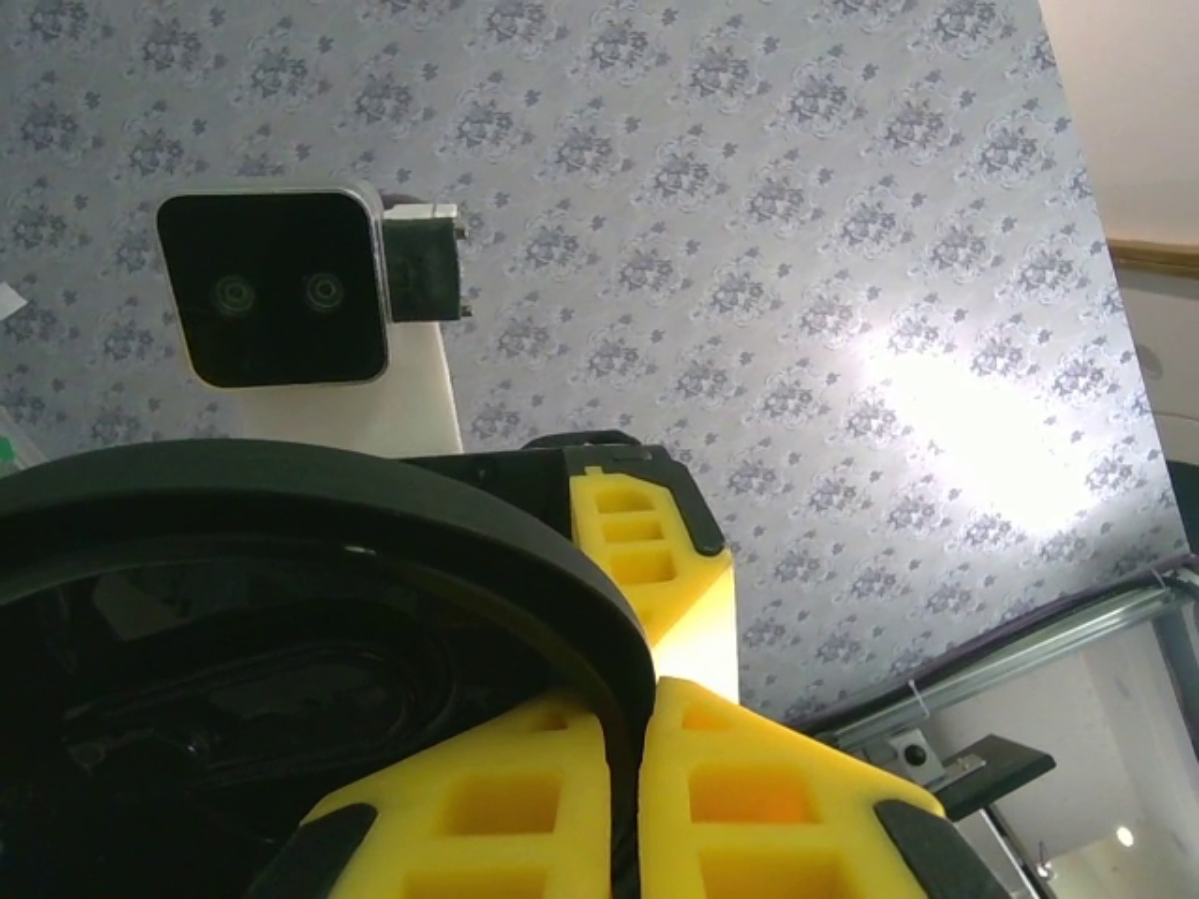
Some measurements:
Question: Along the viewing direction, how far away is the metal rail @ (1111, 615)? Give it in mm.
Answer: 790 mm.

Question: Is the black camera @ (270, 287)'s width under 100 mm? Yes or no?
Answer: Yes.

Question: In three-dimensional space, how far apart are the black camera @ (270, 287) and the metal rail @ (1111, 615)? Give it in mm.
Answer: 912 mm.

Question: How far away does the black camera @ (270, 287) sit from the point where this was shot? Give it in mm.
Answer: 153 mm.

